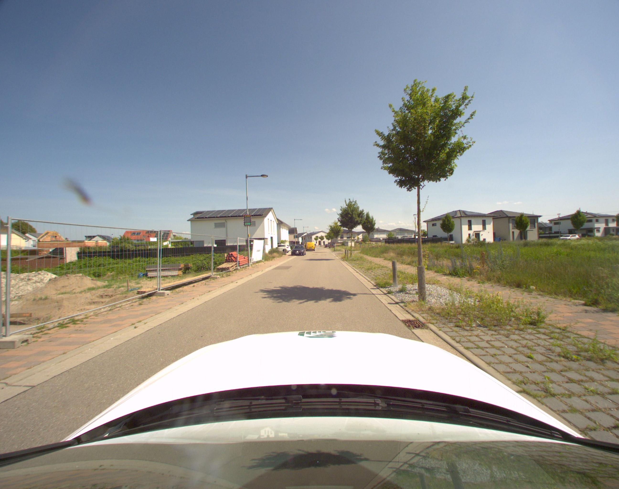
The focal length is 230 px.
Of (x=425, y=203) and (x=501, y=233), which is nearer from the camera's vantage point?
(x=425, y=203)

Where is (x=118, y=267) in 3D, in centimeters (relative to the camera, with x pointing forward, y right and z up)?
(2696, -2274, -279)

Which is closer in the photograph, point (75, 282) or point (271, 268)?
point (271, 268)

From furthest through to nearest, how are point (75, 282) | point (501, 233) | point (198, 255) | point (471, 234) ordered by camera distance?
point (501, 233), point (471, 234), point (198, 255), point (75, 282)

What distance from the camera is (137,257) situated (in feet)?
98.0

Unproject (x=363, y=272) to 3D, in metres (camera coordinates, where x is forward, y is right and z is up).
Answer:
(11.81, 2.54, -1.48)

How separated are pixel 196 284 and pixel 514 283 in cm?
1078

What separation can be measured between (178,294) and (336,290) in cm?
506

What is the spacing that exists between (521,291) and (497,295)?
1.74 m

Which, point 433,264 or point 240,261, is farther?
point 240,261

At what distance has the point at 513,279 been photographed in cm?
681

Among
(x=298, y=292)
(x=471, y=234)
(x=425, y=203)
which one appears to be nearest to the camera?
(x=425, y=203)

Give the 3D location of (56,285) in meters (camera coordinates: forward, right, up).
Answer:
(17.54, -19.52, -3.15)

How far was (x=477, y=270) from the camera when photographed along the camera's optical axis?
26.7 ft

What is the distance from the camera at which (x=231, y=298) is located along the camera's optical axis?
22.2ft

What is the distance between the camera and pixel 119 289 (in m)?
17.8

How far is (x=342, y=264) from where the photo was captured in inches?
683

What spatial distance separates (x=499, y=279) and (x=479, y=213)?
181ft

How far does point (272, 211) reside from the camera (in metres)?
38.9

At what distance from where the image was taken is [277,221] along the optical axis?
42076 millimetres

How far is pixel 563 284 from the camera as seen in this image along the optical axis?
5.59m

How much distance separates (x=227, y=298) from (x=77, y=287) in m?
19.6

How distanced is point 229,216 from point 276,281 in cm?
2740
